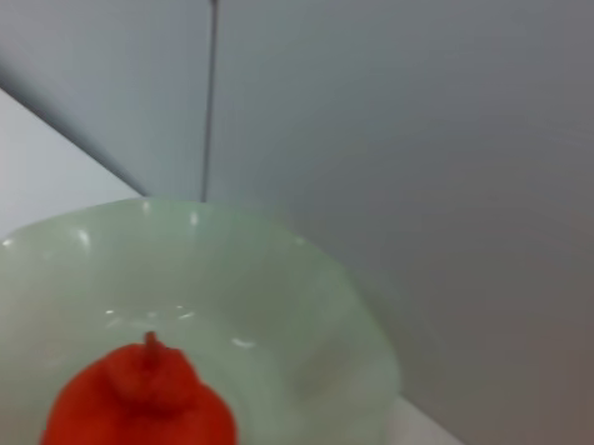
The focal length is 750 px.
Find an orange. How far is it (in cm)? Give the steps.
Position in the image: (143, 415)
Edges: (55, 401), (223, 401)
Apparent size = 223 - 55 = 168 px
Actual size: about 7.2 cm
Depth = focal length * actual size / apparent size = 750 * 7.2 / 168 = 32.1 cm
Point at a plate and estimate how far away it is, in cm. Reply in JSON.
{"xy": [300, 309], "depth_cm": 39.7}
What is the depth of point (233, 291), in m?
0.42
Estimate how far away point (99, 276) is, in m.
0.41
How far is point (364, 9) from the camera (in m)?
0.33
